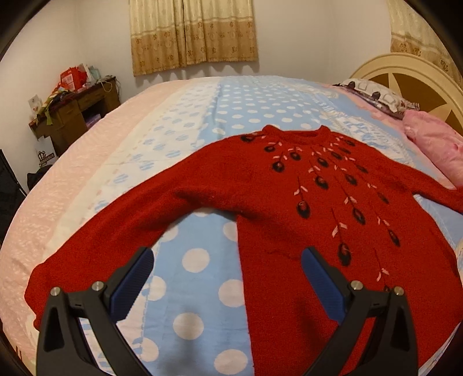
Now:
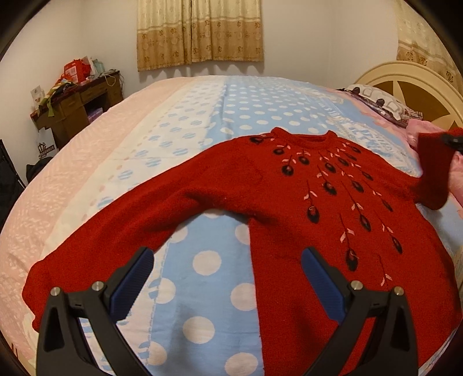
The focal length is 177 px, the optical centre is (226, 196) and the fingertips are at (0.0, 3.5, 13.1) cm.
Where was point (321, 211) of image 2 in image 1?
[312, 206]
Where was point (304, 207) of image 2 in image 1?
[294, 203]
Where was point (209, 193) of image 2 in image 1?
[199, 192]
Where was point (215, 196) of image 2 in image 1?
[205, 195]
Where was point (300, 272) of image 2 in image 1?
[295, 269]
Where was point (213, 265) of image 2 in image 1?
[202, 262]
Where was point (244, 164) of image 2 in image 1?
[235, 163]
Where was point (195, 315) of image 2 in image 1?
[185, 312]
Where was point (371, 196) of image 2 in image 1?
[366, 189]
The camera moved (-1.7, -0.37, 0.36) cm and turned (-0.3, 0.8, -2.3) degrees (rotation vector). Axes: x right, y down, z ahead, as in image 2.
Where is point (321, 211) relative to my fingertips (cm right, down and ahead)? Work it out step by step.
Same point in image 1: (312, 206)
Lens distortion: too large to triangulate
Depth by eye ≈ 21.2 cm
Right of the camera ≈ 12.8 cm
Down from the camera ≈ 2.0 cm
Offset = (right, down, depth) - fingertips = (12.8, 2.0, 21.2) - (0.0, 3.5, 13.1) = (12.8, -1.5, 8.1) cm
Would closing now pinch that exact spot? no
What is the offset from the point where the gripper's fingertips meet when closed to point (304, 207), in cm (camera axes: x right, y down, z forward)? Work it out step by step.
Same point in image 1: (294, 203)
Lens distortion: too large to triangulate
Depth by eye ≈ 21.7 cm
Right of the camera ≈ 10.4 cm
Down from the camera ≈ 1.4 cm
Offset = (right, down, depth) - fingertips = (10.4, 1.4, 21.7) - (0.0, 3.5, 13.1) = (10.4, -2.1, 8.6) cm
Would closing now pinch that exact spot? no
